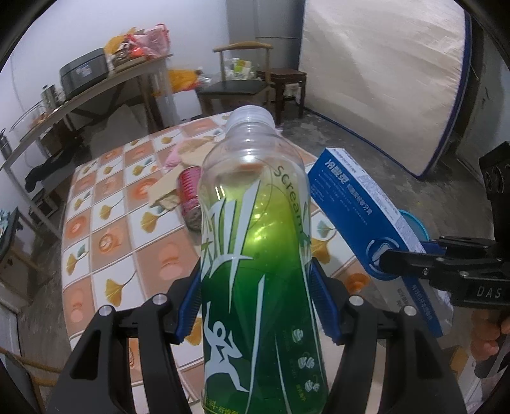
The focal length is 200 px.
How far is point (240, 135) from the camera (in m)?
0.130
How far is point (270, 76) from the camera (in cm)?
117.9
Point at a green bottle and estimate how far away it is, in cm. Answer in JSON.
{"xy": [263, 355], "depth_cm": 6.6}
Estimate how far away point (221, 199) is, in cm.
10.7
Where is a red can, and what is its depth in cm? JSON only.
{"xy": [188, 178], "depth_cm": 28.0}
